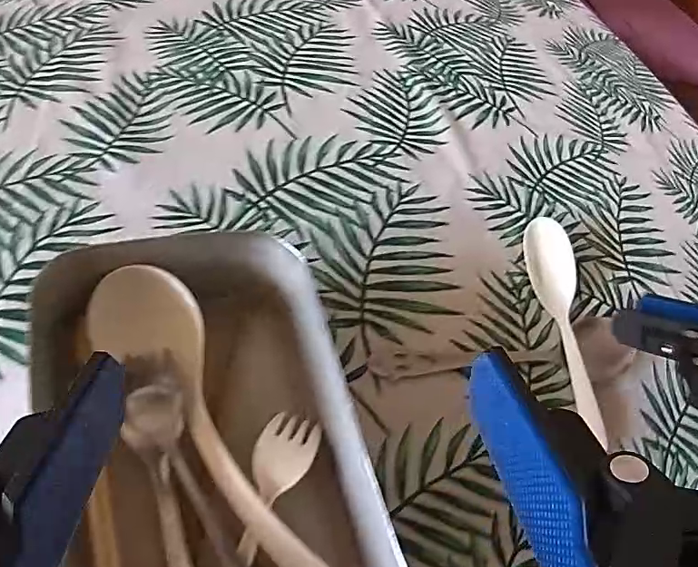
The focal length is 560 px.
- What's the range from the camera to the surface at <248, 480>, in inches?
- Approximately 9 inches.
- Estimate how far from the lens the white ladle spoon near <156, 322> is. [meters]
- It's about 0.24 meters away.
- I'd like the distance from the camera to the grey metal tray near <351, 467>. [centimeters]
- The grey metal tray near <351, 467> sits about 22 centimeters away.
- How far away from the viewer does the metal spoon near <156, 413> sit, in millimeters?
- Estimated at 226 millimeters.
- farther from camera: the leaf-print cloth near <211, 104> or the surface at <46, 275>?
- The leaf-print cloth near <211, 104> sits farther back.
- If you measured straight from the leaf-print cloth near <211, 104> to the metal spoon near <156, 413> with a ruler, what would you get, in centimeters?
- Straight line: 24 centimeters.
